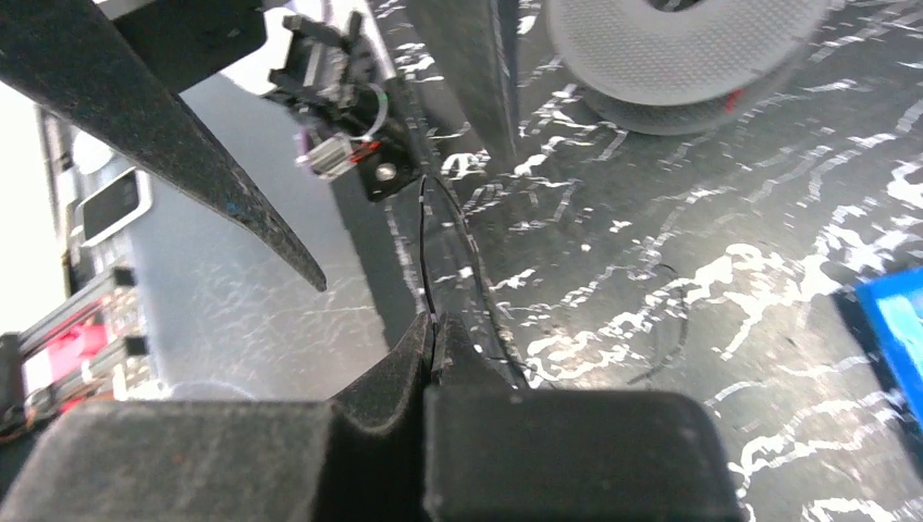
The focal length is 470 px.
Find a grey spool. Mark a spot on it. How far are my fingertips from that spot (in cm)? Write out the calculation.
Where the fingertips would meet: pixel (437, 321), depth ≈ 14.9 cm
Grey spool: pixel (677, 70), depth ≈ 34.1 cm
Ahead = object depth - fingertip depth = 34.1 - 14.9 = 19.2 cm
Right of the fingertips ≈ 16.5 cm
Down from the fingertips ≈ -16.0 cm
Straight-line distance = sqrt(ahead^2 + right^2 + down^2) = sqrt(19.2^2 + 16.5^2 + (-16.0)^2) = 29.9 cm
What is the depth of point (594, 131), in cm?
43.0
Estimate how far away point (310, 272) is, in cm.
15.2
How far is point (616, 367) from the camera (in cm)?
40.2
